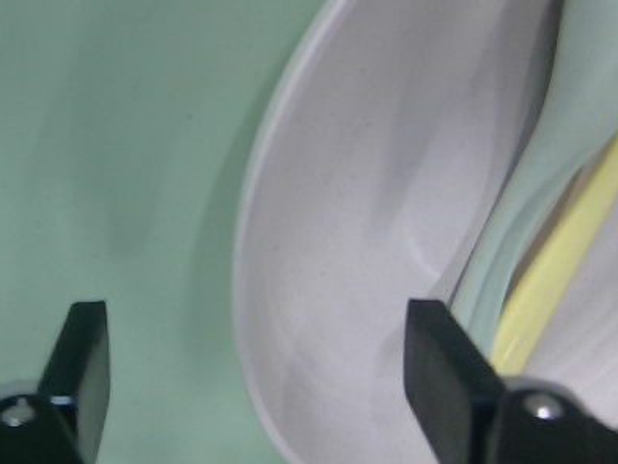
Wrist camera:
end effector approach offset of the spoon near (617, 25):
4.2 cm
finger-to-plate near (403, 109) gap:
7.2 cm
left or right from the jaws to the spoon near (617, 25):
right
up/down move to align with the spoon near (617, 25) (tool frame):
6.6 cm up
